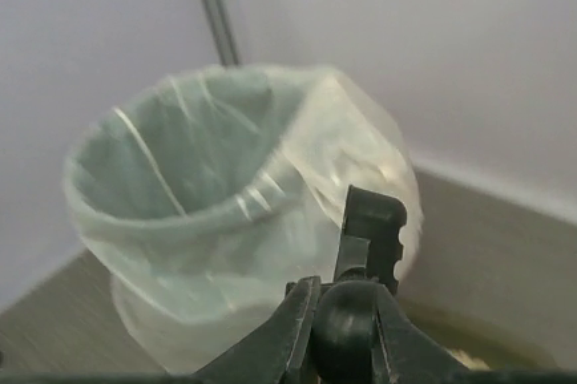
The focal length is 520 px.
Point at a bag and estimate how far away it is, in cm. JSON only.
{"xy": [206, 189], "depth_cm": 60.4}
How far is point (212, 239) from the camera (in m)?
0.417
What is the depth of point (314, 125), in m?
0.418
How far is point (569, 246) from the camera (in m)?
0.681
